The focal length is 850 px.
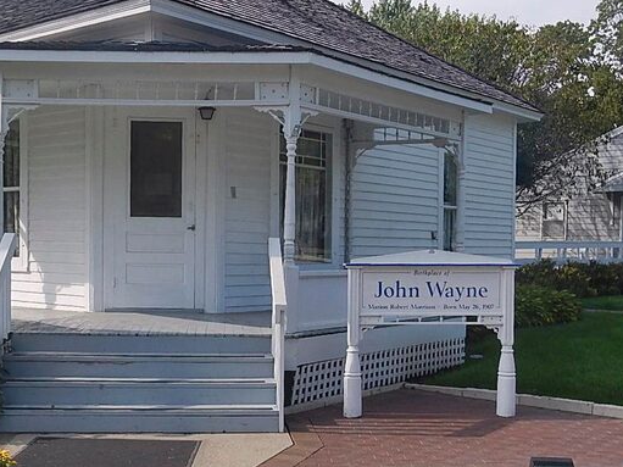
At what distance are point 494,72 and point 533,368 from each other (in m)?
17.3

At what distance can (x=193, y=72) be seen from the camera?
9.02 m

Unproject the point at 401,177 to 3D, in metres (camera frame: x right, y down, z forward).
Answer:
(1.55, -0.97, 14.85)

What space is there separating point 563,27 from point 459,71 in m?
32.0

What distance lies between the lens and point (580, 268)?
22.5 metres

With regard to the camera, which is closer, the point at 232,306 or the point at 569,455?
the point at 569,455

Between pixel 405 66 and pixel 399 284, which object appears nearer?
pixel 399 284

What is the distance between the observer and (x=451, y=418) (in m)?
8.74

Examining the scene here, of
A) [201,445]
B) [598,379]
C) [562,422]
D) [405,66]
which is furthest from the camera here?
[405,66]

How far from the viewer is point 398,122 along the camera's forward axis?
1122 centimetres

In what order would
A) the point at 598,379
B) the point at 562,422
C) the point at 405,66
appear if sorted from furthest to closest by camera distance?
the point at 405,66 > the point at 598,379 > the point at 562,422

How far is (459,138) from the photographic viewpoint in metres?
12.1

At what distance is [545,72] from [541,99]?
93 cm

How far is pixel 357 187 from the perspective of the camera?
1361 centimetres

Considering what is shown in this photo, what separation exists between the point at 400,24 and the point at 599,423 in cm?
2977

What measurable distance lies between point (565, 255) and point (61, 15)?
2003 cm

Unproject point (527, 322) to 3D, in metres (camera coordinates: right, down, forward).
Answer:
(3.82, 1.59, 15.32)

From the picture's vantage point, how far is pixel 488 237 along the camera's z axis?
58.0 feet

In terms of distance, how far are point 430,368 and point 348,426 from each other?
3149mm

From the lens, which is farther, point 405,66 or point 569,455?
point 405,66

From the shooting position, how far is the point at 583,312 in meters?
17.1

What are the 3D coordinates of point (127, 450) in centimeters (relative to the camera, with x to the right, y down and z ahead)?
(-156, 185, 706)

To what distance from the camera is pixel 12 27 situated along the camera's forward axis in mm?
10662
